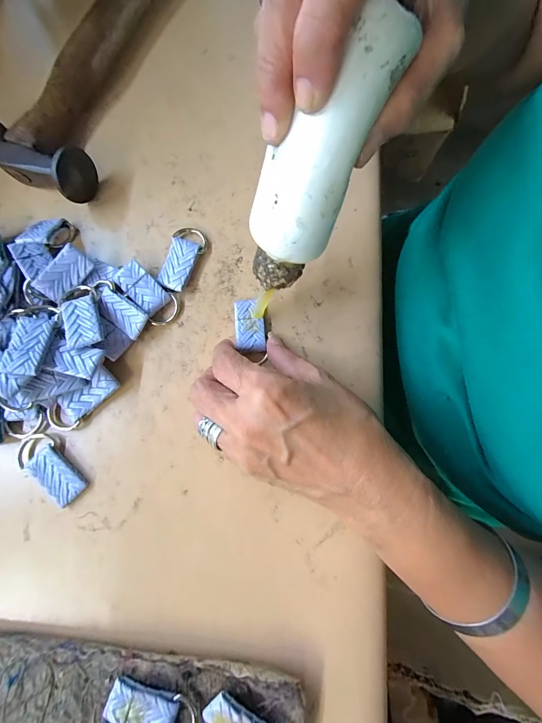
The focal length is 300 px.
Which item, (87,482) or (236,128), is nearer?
(87,482)

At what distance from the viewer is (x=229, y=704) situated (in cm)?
16.1

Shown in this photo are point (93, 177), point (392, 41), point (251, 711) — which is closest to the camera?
point (392, 41)

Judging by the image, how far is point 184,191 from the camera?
0.232 meters

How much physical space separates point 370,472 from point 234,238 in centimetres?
18.1

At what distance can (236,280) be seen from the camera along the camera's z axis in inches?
8.64

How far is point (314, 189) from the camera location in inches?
5.25

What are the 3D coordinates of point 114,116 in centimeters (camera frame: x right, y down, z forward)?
(-12.5, -19.6, 24.3)

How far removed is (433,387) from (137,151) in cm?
28.2

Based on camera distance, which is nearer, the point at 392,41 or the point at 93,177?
the point at 392,41

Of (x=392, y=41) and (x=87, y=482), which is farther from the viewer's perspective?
(x=87, y=482)

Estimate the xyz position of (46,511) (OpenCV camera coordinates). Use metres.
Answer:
(-0.140, 0.094, 0.191)

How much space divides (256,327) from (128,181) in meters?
0.154

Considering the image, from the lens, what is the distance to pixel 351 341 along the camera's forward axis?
209 millimetres

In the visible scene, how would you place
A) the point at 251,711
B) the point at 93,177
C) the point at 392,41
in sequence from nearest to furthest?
the point at 392,41
the point at 251,711
the point at 93,177

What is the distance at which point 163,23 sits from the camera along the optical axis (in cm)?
25.6

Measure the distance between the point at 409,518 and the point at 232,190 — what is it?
0.240 m

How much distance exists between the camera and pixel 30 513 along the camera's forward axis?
19.1 centimetres

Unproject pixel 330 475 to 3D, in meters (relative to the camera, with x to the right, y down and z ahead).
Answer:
(0.027, 0.052, 0.140)

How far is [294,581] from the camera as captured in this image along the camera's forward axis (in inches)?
7.20

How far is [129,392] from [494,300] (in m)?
0.224

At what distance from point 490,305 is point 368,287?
2.97 inches

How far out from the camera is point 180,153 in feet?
0.780
